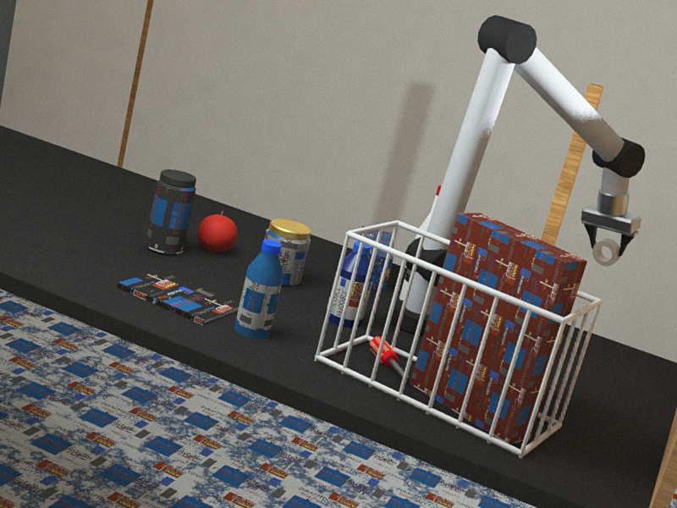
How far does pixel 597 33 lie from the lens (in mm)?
4629

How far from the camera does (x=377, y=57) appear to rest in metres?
4.810

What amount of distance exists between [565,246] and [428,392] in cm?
334.0

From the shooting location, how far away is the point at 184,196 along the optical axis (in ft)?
6.446

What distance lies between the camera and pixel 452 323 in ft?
5.128

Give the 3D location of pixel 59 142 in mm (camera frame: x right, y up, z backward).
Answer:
(-1324, 529, -5158)

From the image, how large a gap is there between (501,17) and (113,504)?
174.4 centimetres

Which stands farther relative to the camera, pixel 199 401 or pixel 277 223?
pixel 199 401

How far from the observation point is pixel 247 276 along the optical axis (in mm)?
1707

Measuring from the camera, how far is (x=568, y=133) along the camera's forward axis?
4.753 m

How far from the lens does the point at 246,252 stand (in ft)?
6.990

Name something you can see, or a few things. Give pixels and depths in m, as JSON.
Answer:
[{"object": "jar", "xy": [171, 212], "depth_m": 1.966}]

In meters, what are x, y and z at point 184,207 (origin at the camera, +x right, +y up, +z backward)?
(-0.280, 0.085, -1.972)

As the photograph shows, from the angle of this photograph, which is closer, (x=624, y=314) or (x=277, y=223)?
(x=277, y=223)

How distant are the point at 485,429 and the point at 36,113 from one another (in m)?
4.018

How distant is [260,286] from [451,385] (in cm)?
33.2

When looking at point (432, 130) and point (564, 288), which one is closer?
point (564, 288)

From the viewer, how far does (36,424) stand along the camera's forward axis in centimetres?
319.7
